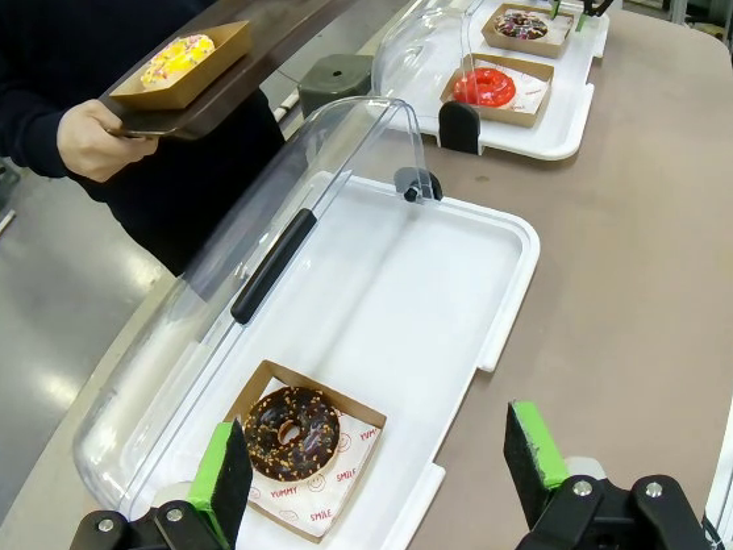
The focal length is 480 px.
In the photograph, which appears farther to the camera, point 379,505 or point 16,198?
point 16,198

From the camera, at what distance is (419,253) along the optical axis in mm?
533

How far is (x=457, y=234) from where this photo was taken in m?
0.535

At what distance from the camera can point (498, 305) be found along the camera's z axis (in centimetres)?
47.5

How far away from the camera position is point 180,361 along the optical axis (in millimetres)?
313

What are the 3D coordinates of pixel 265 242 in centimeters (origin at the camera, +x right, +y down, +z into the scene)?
(-7.3, -2.3, 33.8)

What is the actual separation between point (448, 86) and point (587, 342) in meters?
0.407

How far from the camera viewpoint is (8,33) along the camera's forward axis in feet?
1.346

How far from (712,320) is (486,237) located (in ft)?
0.908

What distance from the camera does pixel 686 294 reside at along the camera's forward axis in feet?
1.447

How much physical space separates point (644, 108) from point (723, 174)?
161 mm

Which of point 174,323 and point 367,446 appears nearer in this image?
point 174,323

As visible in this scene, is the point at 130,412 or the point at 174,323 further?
the point at 174,323

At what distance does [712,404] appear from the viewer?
14.66 inches

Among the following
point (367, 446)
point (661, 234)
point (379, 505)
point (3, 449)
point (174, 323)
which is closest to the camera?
point (174, 323)

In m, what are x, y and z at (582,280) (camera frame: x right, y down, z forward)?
(0.233, 0.006, 0.479)

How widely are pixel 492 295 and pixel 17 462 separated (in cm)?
199.9

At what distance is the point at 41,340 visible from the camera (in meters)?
1.805

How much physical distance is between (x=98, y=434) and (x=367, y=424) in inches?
9.49

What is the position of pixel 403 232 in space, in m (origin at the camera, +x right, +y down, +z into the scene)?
(0.043, -0.050, 0.552)

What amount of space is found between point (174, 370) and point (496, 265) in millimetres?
344

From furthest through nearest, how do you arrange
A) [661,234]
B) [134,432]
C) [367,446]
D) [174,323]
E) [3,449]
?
[3,449]
[661,234]
[367,446]
[174,323]
[134,432]

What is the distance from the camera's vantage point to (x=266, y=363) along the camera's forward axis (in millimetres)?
467
